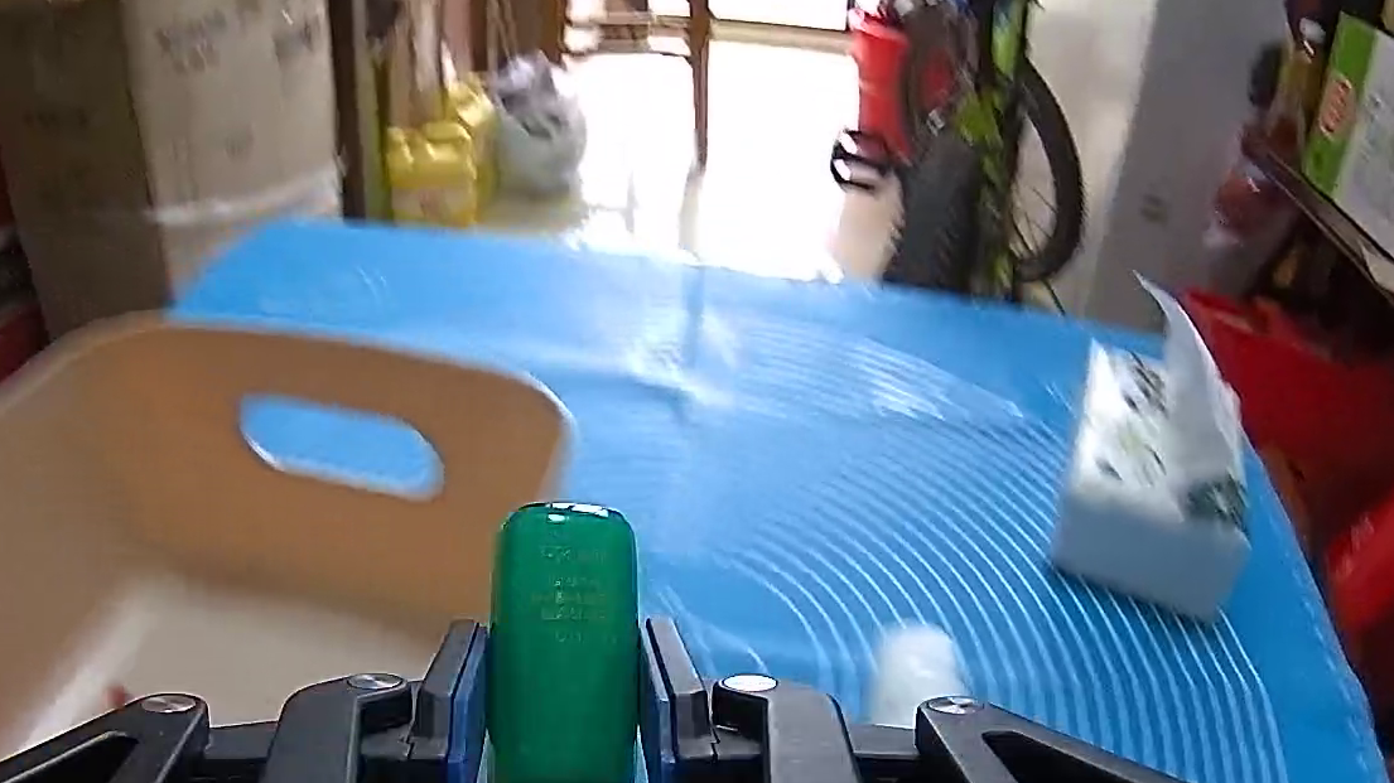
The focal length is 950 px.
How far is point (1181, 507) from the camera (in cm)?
35.5
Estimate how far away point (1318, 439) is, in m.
0.843
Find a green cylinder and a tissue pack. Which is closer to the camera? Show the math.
Green cylinder: pixel (565, 576), depth ≈ 12.6 cm
Tissue pack: pixel (1153, 497), depth ≈ 36.1 cm
Compare the depths: 12.6 < 36.1
Answer: green cylinder
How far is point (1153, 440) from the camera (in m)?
0.383
